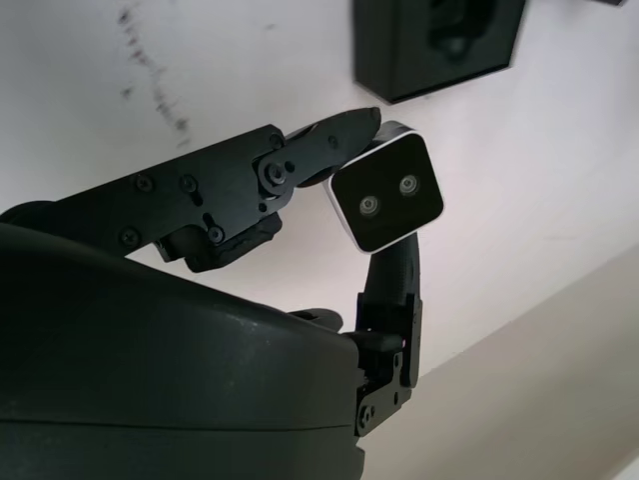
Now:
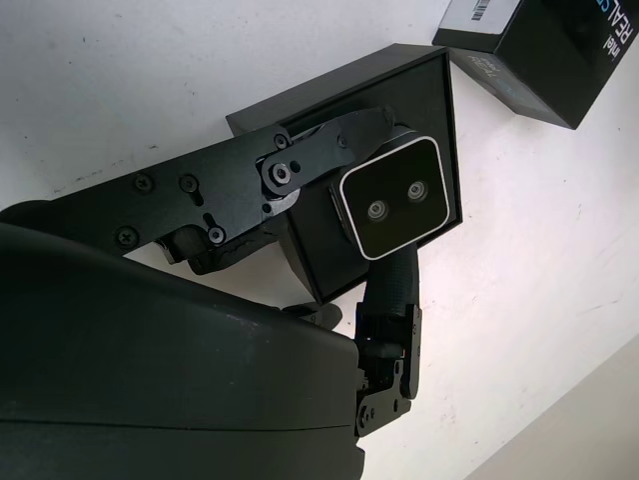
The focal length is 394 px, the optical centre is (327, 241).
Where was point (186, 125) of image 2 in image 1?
out of view
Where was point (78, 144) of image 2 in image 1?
out of view
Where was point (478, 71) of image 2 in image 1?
out of view
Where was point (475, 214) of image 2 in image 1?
[499, 93]
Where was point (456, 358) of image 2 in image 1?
[440, 242]
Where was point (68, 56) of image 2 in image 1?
out of view
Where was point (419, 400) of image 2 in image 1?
hidden
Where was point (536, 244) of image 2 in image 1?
[532, 148]
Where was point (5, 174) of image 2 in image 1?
out of view
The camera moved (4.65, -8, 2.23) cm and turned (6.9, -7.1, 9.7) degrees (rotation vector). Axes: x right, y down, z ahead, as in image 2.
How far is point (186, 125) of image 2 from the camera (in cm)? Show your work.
Same point in image 1: out of view, so can't triangulate
Depth ~ 15.2 cm
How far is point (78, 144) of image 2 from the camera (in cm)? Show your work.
Same point in image 1: out of view, so can't triangulate
Depth ~ 13.8 cm
